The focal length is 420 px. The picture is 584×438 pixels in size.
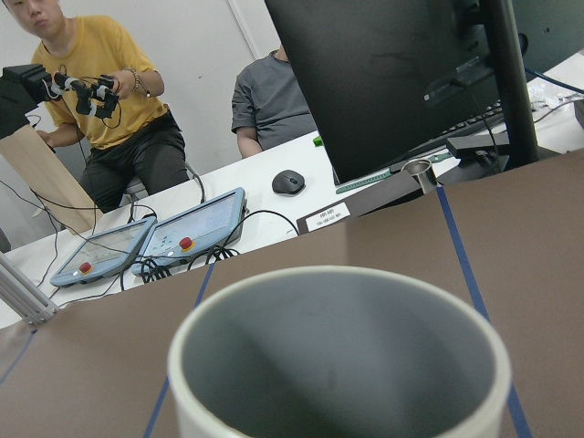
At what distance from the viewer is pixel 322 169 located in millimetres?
1090

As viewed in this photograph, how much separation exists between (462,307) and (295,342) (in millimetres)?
58

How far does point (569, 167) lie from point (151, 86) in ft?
5.354

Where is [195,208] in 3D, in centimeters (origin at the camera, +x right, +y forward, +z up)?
(-26.9, 116.6, 2.5)

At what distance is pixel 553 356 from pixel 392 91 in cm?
42.3

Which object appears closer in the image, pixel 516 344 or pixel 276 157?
pixel 516 344

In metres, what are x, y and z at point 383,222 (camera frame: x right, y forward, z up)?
(0.134, 0.625, -0.007)

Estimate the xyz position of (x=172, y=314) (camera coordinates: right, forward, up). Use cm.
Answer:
(-19.4, 67.7, -15.5)

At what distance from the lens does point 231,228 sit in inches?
38.64

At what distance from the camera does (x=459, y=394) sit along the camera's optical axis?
119 mm

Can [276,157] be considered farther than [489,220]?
Yes

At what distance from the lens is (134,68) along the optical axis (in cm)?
174.9

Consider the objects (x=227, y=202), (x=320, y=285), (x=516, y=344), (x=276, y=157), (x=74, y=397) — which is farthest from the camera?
(x=276, y=157)

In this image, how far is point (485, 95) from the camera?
694 millimetres

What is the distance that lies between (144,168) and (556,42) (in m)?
1.484

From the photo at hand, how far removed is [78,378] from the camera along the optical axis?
65.2cm

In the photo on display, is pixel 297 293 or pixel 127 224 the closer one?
pixel 297 293

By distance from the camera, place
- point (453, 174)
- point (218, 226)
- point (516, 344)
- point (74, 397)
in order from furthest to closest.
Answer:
1. point (218, 226)
2. point (453, 174)
3. point (74, 397)
4. point (516, 344)

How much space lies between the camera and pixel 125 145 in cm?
181.6

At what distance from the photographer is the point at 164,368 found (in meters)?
0.584

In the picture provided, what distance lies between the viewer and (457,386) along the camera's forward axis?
120mm

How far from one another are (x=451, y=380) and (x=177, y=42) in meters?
2.618

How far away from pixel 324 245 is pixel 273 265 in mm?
86
